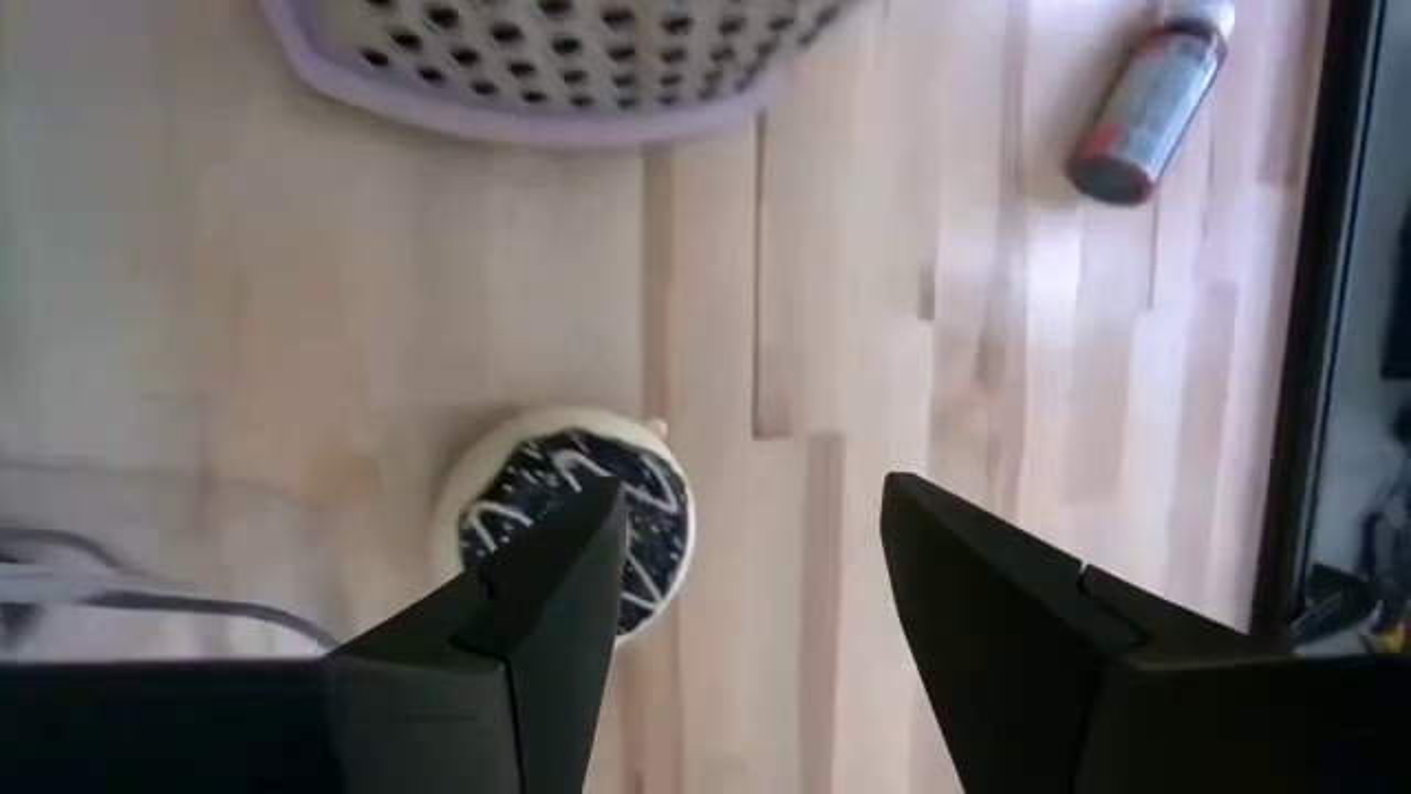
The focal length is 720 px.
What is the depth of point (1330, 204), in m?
0.401
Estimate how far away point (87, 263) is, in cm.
18.5
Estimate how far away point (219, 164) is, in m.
0.194
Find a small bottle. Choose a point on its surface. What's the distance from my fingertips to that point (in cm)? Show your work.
Where the fingertips would meet: at (773, 515), depth ≈ 10.9 cm
Small bottle: at (1129, 144), depth ≈ 30.0 cm
Ahead = object depth - fingertip depth = 30.0 - 10.9 = 19.1 cm
Right of the fingertips ≈ 17.0 cm
Down from the fingertips ≈ -12.3 cm
Straight-line distance = √(ahead² + right² + down²) = √(19.1² + 17.0² + (-12.3)²) = 28.4 cm
